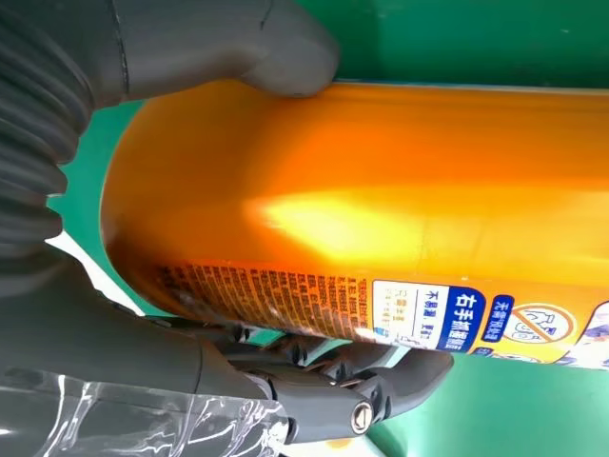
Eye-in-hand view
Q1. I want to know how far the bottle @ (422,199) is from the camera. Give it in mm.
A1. Somewhere near 99 millimetres.

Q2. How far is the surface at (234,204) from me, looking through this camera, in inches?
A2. It's roughly 4.3 inches from the lens.

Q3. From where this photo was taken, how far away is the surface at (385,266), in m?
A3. The surface at (385,266) sits about 0.105 metres away.

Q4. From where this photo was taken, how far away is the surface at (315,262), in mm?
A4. Roughly 109 millimetres.

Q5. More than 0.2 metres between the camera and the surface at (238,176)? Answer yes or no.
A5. No

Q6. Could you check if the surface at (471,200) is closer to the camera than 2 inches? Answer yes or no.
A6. No

